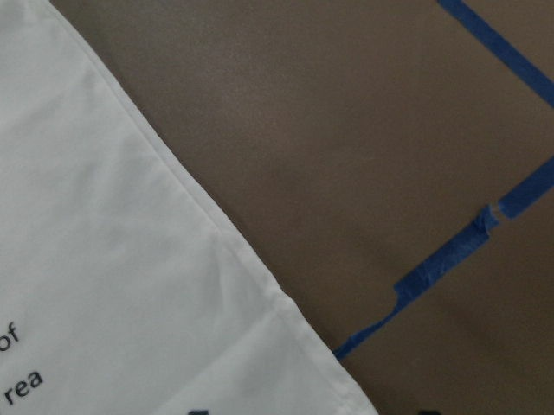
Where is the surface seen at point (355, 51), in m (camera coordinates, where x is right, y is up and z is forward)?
(0.040, 0.081, 0.209)

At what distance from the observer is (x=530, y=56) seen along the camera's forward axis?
0.199 metres

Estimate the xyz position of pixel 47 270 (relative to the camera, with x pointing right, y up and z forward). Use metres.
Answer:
(-0.109, -0.030, 0.188)

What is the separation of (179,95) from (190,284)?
0.099 meters

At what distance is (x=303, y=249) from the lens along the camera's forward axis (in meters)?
0.185

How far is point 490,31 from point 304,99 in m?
0.102

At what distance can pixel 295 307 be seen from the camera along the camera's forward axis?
6.88 inches

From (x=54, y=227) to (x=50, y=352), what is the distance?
58mm

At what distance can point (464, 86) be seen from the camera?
0.198 m

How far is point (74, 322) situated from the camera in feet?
0.598

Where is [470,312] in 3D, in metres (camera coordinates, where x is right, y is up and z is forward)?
(0.082, -0.046, 0.171)

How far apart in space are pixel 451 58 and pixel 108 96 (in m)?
0.180

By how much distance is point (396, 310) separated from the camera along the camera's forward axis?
6.84 inches

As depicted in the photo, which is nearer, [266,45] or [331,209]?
[331,209]

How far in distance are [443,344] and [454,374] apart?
0.012 meters

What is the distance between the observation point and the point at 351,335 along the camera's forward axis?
17.3 centimetres

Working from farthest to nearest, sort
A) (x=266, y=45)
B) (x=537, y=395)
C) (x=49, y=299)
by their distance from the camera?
(x=266, y=45)
(x=49, y=299)
(x=537, y=395)

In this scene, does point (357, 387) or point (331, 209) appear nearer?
point (357, 387)

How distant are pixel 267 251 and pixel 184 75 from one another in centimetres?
10.5

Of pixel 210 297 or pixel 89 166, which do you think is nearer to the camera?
pixel 210 297

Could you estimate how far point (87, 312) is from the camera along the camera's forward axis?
18.4 cm

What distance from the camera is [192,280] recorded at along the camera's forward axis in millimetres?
184

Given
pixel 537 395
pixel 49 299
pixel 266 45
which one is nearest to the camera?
pixel 537 395
